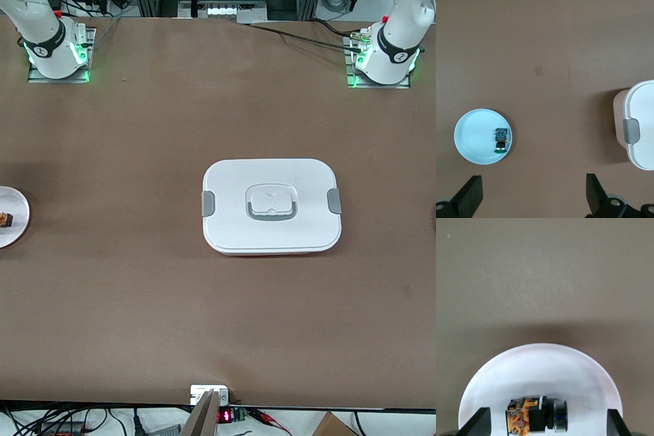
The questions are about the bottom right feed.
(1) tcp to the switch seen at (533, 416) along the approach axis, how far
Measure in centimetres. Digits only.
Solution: 4.7
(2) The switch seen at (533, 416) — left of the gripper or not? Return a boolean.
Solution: True
